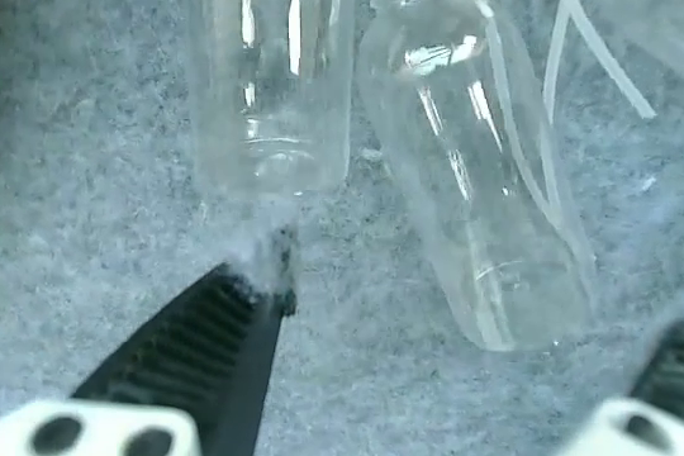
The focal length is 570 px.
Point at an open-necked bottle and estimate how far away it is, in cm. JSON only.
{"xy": [471, 161], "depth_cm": 17.3}
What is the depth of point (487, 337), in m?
0.20
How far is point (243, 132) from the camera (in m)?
0.17
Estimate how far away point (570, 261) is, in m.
0.18
